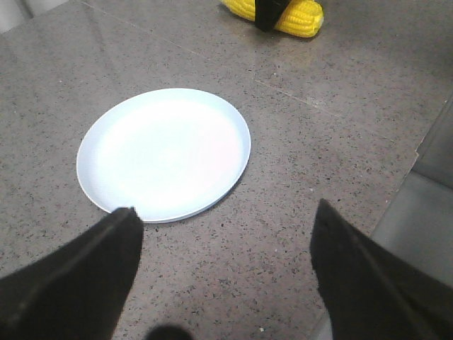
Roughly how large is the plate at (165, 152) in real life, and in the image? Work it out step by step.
Actual size ≈ 18.2 cm
Opposite edges: (77, 155), (248, 155)
Size in pixels = 248 - 77 = 171 px
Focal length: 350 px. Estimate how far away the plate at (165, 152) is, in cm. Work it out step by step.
Distance from the camera = focal length * actual size / size in pixels = 350 * 18.2 / 171 = 37.3 cm
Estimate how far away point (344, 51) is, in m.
0.489
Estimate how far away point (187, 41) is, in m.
0.534
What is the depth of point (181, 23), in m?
0.571
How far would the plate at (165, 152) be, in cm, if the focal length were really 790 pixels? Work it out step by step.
Distance from the camera = focal length * actual size / size in pixels = 790 * 18.2 / 171 = 84.1 cm
